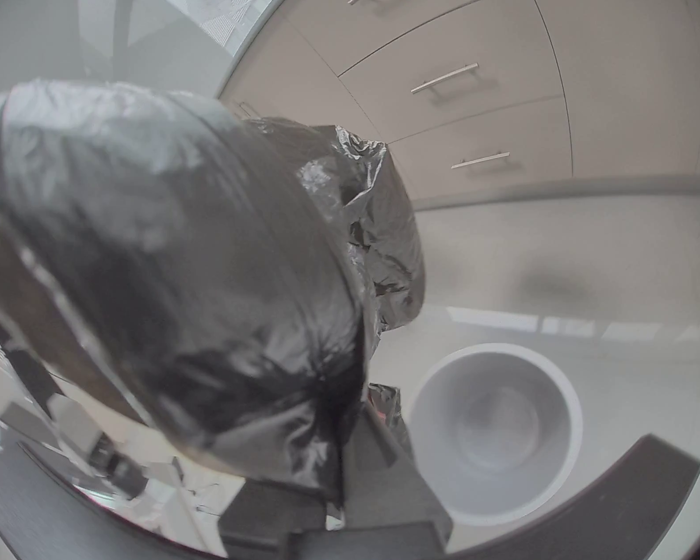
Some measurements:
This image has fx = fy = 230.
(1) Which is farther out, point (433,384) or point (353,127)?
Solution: Point (353,127).
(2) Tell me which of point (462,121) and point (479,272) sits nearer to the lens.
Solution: Point (462,121).
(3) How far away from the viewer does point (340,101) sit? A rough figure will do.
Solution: Around 49 cm.
